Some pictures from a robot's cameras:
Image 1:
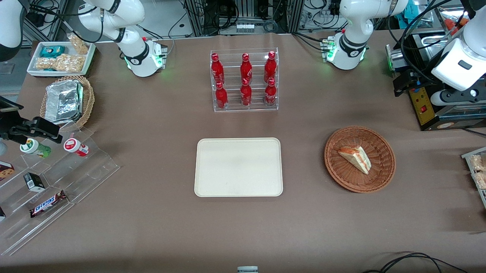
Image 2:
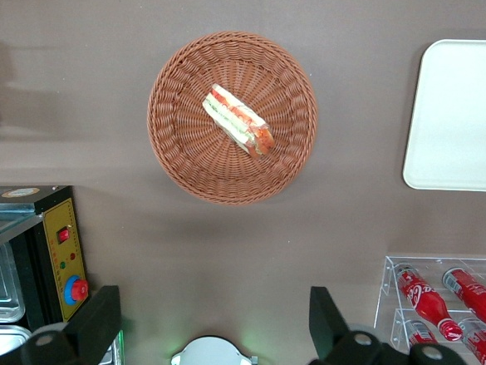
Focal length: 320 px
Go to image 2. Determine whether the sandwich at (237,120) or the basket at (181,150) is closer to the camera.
the sandwich

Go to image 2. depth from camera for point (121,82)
596 mm

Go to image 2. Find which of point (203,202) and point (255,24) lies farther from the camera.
point (203,202)

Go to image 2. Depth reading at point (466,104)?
579 mm

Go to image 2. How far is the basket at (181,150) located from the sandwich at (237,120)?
156 mm

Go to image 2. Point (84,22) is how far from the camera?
572 mm

